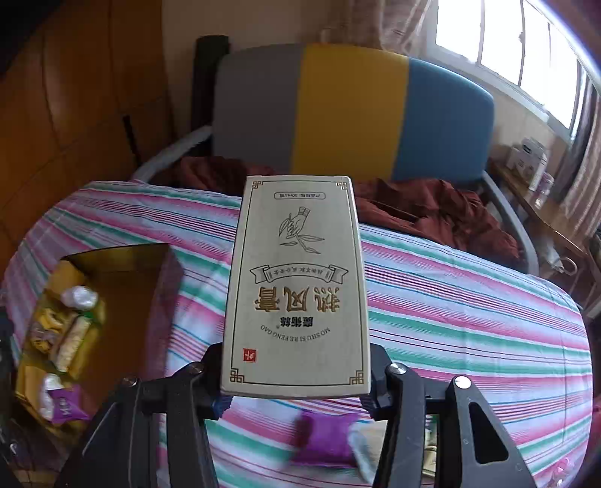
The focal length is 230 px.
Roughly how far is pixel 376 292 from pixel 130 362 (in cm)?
32.6

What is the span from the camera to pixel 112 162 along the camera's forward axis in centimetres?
79.6

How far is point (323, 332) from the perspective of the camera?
0.075 m

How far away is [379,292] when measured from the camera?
28.8 centimetres

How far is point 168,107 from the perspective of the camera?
3.293 feet

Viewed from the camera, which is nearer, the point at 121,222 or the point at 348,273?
the point at 348,273

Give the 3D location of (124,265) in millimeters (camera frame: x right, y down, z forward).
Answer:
(-267, 5, 289)

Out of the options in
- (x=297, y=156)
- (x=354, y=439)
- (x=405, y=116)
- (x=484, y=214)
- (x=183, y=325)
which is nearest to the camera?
(x=354, y=439)

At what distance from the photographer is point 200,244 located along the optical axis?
0.333 m

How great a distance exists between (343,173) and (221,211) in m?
0.576

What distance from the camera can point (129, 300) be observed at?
265 millimetres

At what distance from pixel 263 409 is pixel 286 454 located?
5.2cm

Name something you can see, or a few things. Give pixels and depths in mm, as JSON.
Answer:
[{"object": "purple sachet", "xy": [326, 439], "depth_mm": 149}, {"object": "beige printed box", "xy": [296, 293], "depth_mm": 81}]

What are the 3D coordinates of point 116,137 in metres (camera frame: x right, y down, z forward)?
(-0.880, -0.614, 0.752)

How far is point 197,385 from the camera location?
6.8 cm

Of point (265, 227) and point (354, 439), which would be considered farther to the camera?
point (354, 439)

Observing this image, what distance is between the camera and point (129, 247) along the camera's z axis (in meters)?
0.265

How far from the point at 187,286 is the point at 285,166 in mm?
716
